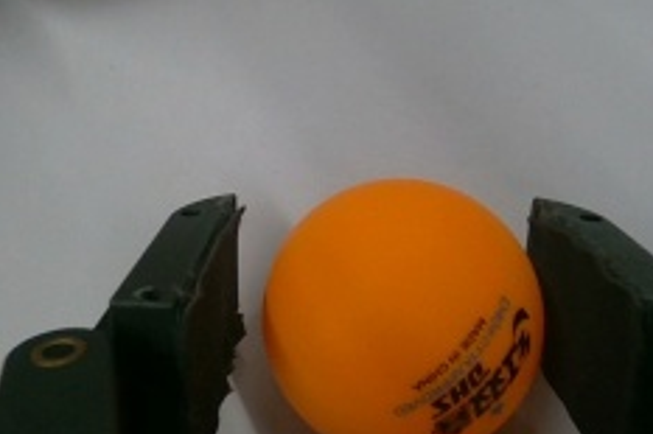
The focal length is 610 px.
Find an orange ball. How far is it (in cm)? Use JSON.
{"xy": [402, 295], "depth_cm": 6.2}
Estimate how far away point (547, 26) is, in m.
0.14
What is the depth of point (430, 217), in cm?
6.9
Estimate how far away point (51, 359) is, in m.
0.06
